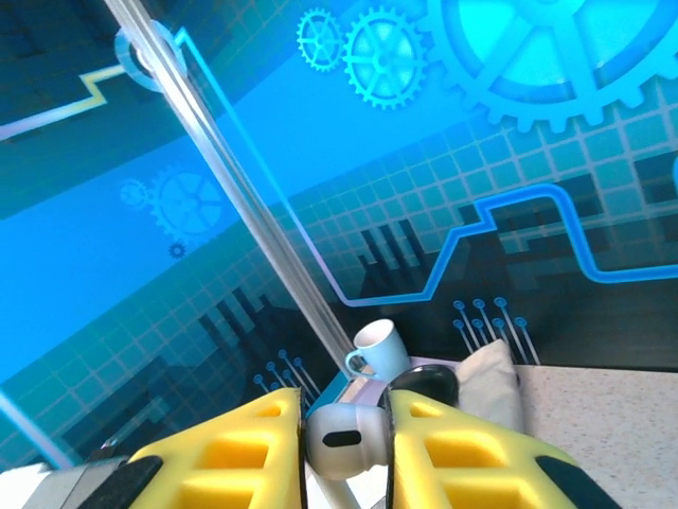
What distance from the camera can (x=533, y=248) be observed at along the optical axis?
561mm

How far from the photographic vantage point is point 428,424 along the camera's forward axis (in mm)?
72

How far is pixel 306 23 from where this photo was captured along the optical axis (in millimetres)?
579

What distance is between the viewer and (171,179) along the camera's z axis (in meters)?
0.767

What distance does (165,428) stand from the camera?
698mm

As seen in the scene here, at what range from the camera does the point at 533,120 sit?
475mm

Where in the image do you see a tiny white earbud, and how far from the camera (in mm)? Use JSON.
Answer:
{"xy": [341, 437], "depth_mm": 82}

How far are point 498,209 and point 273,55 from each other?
1.352 feet

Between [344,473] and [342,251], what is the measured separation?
2.356 feet

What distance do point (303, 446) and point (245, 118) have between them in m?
0.760

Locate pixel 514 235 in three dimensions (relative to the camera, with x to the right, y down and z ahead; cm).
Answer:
(23.9, -3.1, 56.8)

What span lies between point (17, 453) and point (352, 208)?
60.6 centimetres

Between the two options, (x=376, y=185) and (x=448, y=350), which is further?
(x=448, y=350)

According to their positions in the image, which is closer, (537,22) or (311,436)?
(311,436)

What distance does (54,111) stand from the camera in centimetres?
65.6

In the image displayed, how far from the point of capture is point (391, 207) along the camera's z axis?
2.196ft

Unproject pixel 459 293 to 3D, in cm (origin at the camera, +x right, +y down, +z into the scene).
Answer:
(19.5, 5.7, 68.2)
